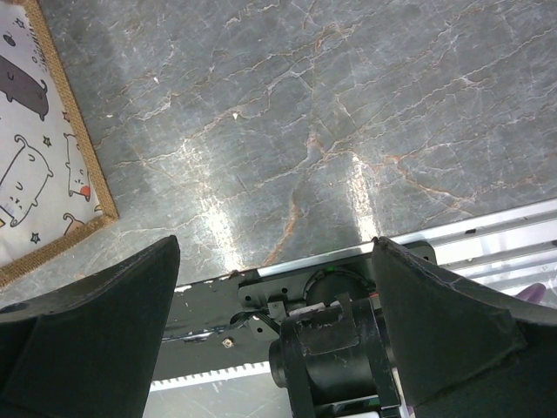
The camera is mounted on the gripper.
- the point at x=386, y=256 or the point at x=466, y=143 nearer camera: point at x=386, y=256
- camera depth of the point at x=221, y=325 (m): 0.38
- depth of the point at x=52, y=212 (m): 0.28
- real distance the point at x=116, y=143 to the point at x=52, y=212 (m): 0.09
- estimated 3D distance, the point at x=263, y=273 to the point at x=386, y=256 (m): 0.24
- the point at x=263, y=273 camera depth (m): 0.36
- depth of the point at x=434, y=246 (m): 0.33
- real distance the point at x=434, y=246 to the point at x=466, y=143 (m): 0.10
